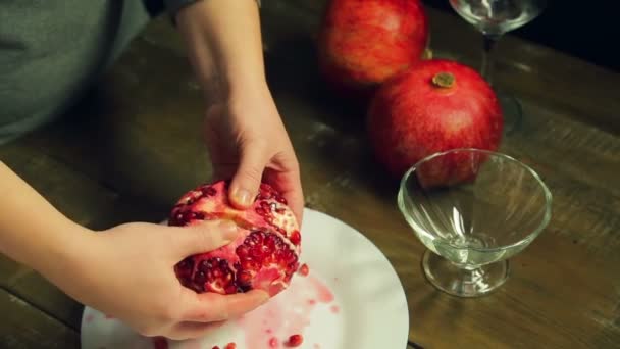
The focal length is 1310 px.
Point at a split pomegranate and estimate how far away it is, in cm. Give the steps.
Pixel: (249, 249)
Opposite edges: (168, 222), (298, 258)
Span in pixels = sqrt((298 - 168)^2 + (258 - 222)^2) = 135 px
Real span: about 8.6 cm
Depth = focal length * real span / span in pixels = 1310 * 8.6 / 135 = 83.5 cm
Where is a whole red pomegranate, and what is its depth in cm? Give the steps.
Pixel: (432, 114)
Opposite edges: (368, 133), (496, 97)
Span in pixels = sqrt((496 - 368)^2 + (133 - 97)^2) = 133 px
Real span: about 9.8 cm
Depth = focal length * real span / span in pixels = 1310 * 9.8 / 133 = 96.5 cm
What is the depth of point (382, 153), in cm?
97.7
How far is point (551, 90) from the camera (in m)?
1.064
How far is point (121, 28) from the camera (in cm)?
105.4
